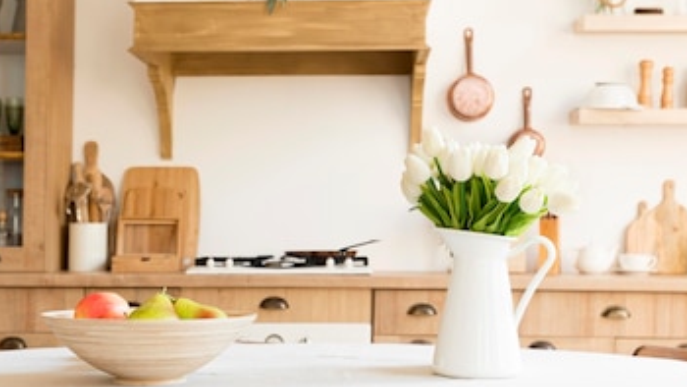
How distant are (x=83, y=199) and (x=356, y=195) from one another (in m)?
0.97

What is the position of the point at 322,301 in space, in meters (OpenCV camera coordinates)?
(-0.06, 0.33, 3.33)

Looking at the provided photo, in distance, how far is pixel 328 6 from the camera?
343 cm

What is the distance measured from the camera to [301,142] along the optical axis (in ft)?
12.9

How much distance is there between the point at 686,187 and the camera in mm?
3935

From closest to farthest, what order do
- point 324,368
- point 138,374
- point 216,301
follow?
point 138,374
point 324,368
point 216,301

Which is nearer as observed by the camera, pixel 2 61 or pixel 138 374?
pixel 138 374

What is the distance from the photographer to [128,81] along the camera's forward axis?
12.9 ft

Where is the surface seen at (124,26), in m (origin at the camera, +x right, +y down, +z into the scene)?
(-0.81, -0.62, 3.94)

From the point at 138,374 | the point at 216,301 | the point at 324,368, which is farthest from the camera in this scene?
the point at 216,301

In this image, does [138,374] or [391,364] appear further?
[391,364]

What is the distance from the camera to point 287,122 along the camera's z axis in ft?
12.9

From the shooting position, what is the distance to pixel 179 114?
12.9ft

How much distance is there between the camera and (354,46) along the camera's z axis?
135 inches

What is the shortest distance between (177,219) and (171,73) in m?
0.52

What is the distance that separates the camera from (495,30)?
395cm

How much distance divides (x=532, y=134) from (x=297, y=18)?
3.28 feet

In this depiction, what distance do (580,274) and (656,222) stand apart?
0.36 m

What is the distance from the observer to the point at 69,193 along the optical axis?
12.2 feet

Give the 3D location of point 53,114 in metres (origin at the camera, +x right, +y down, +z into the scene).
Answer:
(-0.98, -0.27, 3.59)

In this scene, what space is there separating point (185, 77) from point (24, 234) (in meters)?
0.85

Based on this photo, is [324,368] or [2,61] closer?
[324,368]

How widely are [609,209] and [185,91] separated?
1.59 meters
